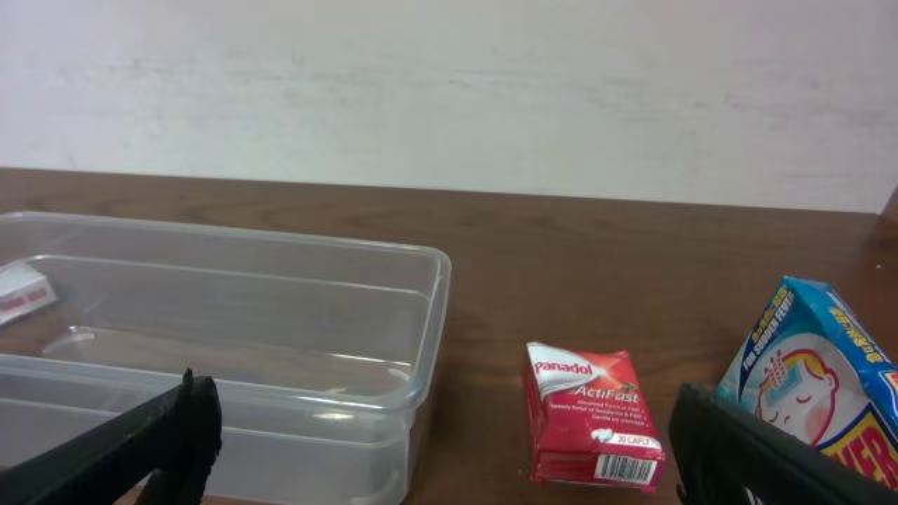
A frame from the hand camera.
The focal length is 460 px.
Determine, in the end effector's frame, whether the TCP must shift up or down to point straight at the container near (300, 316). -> It's down in the gripper's frame.
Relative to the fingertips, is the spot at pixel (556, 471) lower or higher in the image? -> The spot at pixel (556, 471) is lower in the image.
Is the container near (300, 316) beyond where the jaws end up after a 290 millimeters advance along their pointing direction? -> no
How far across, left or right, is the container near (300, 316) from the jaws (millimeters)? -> For the container near (300, 316): 105 millimeters left.
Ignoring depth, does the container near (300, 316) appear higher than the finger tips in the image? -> Yes.
